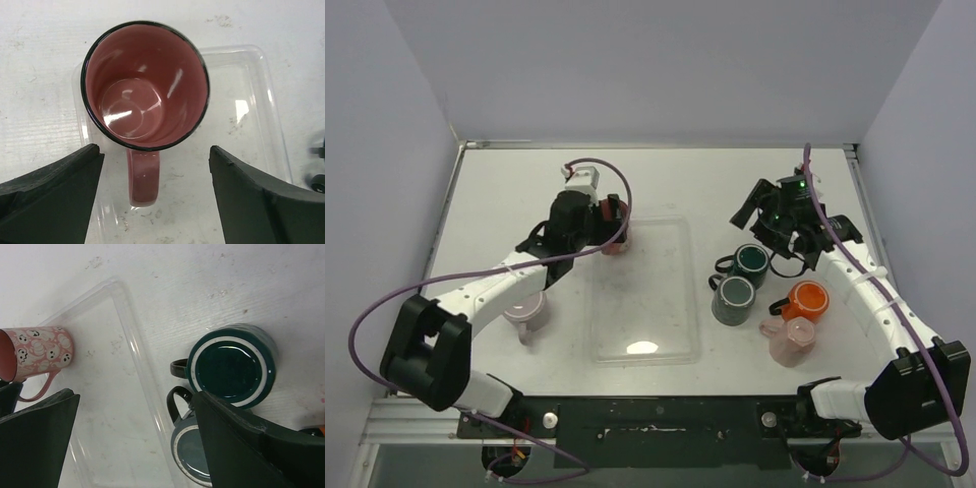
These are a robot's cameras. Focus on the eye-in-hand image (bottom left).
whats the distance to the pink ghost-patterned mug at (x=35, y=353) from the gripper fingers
Approximately 26.7 centimeters
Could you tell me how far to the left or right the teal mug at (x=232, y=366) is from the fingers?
Right 9.1 centimeters
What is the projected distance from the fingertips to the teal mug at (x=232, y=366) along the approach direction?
Approximately 4.9 centimeters
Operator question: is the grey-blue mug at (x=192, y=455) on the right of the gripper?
Yep
